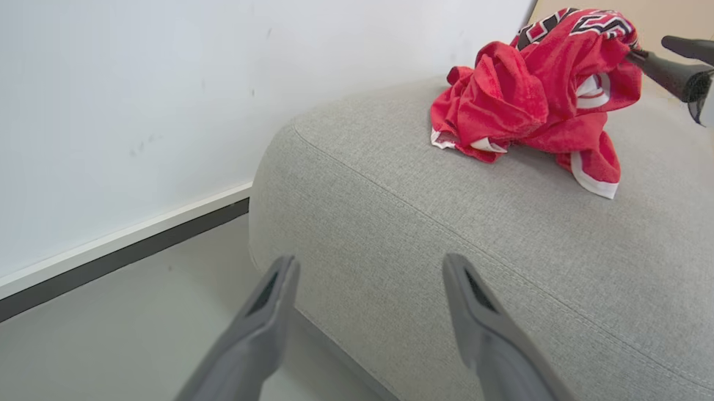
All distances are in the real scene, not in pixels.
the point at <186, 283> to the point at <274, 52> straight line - 44 cm
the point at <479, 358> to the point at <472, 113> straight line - 35 cm
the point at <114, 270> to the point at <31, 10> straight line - 40 cm
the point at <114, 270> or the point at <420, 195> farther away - the point at <114, 270>
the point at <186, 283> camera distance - 62 cm
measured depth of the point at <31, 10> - 39 cm
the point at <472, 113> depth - 39 cm
